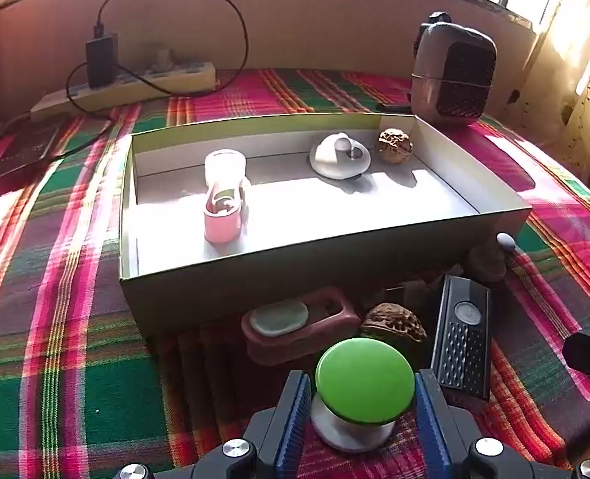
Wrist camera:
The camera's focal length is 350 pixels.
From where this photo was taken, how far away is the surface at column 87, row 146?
11.7 inches
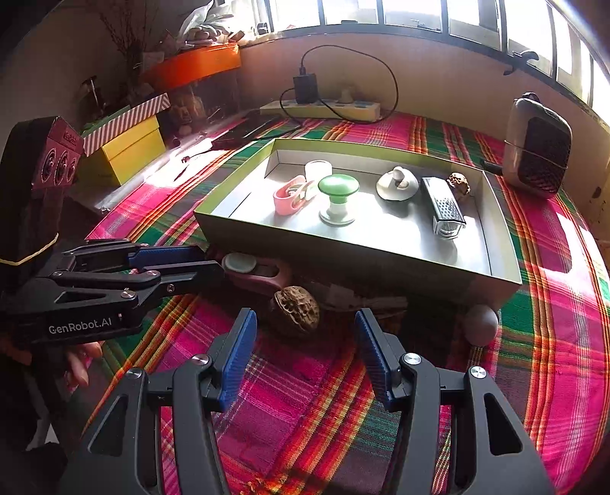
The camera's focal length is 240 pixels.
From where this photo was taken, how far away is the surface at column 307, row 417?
4.1 inches
